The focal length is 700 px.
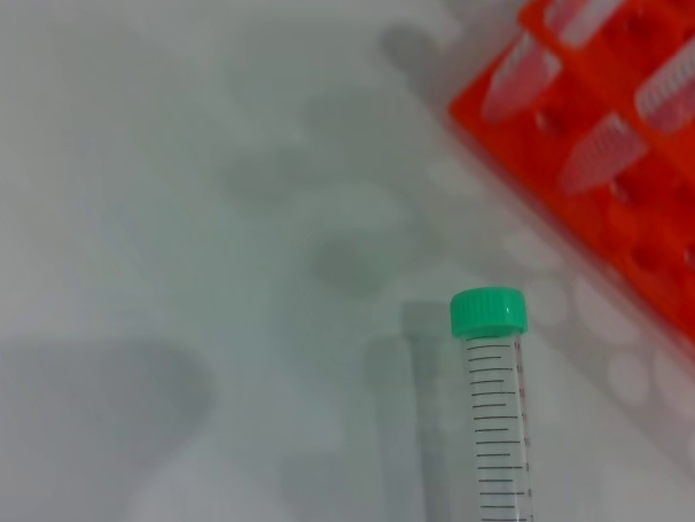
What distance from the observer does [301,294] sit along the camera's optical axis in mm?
198

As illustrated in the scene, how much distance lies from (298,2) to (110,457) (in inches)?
6.10

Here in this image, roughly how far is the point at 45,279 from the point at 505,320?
11.6 centimetres

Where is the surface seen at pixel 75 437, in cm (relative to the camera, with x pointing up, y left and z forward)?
(-4.2, 6.4, 16.5)

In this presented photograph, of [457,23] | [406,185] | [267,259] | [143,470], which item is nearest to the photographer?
[143,470]

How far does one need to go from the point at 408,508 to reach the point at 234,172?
4.16 inches

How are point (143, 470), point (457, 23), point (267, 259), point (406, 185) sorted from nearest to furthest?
point (143, 470), point (267, 259), point (406, 185), point (457, 23)

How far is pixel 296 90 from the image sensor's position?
222 millimetres

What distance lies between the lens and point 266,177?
20.7 centimetres

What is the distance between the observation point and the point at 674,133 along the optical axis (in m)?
0.20

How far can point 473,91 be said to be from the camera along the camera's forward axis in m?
0.23

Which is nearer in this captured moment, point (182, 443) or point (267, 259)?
point (182, 443)

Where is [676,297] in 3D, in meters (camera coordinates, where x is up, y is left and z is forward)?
(-0.012, -0.110, 0.238)

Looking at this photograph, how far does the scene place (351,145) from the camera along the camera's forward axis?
0.22m

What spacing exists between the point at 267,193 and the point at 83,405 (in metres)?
0.08

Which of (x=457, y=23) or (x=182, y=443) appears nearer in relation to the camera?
(x=182, y=443)

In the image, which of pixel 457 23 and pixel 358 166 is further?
pixel 457 23

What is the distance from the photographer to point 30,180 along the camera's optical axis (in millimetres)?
182

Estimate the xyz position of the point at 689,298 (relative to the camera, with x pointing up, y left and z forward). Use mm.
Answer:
(-13, -115, 239)

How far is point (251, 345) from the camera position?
0.19m

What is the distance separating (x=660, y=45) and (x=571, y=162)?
80 mm

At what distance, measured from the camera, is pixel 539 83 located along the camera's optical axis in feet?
0.71

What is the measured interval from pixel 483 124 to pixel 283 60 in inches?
2.72
